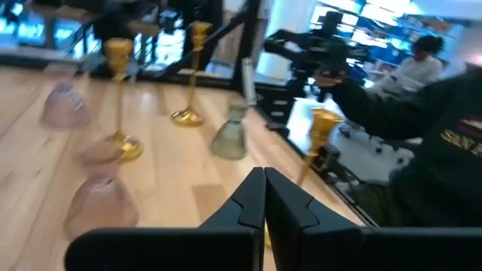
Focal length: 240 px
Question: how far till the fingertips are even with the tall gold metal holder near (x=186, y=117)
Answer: 16.4 inches

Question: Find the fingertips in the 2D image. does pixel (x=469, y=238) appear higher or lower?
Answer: Lower

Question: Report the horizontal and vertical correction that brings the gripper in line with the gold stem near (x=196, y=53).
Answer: 4.1 inches left, 2.0 inches up

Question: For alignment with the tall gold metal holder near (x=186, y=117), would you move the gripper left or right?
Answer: Left

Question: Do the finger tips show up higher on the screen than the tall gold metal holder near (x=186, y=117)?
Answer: No

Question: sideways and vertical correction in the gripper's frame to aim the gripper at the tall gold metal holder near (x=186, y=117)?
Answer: 5.3 inches left, 3.3 inches down

